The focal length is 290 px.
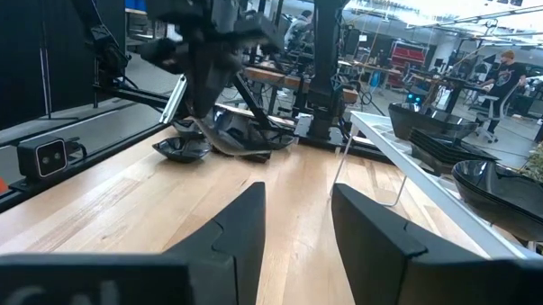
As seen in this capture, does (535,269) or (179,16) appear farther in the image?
(179,16)

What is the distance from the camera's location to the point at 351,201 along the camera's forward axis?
0.086 m

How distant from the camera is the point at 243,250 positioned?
0.066 metres

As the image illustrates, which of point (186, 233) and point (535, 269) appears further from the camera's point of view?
point (186, 233)

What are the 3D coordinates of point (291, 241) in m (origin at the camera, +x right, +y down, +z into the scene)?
(0.026, 0.117, 0.384)

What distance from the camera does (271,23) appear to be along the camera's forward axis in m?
0.296

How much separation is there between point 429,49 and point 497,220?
4.161 meters

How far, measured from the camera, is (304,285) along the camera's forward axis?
317 mm

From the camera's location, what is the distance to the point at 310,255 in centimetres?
36.7

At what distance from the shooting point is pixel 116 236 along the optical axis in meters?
0.327

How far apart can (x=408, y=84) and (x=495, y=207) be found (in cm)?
404.0

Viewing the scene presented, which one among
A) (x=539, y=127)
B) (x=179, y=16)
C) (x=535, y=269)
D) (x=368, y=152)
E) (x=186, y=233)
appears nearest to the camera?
(x=535, y=269)

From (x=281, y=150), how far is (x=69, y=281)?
0.651 m

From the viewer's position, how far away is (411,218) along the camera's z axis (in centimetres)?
50.3

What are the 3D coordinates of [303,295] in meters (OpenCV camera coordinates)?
(0.033, 0.151, 0.305)

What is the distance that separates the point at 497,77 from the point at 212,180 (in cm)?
441.6

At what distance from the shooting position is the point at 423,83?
375.6 centimetres

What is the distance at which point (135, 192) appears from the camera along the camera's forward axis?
1.362 feet

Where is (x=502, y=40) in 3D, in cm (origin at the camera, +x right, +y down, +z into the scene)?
(280.2, -136.8, 353.8)

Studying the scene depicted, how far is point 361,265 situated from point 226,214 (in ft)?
0.129

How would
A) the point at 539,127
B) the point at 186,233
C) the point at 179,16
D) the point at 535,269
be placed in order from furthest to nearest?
the point at 539,127
the point at 186,233
the point at 179,16
the point at 535,269

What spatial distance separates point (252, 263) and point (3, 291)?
5.3cm

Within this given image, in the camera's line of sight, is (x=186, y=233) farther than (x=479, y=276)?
Yes
